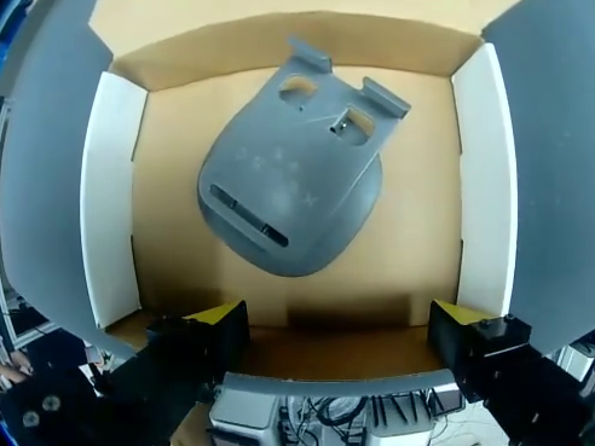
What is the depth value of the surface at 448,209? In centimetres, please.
About 11 centimetres.
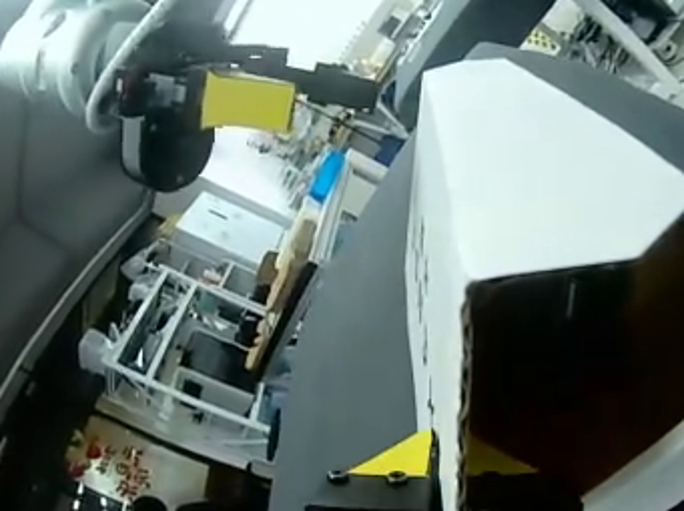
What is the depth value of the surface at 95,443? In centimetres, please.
About 265 centimetres.
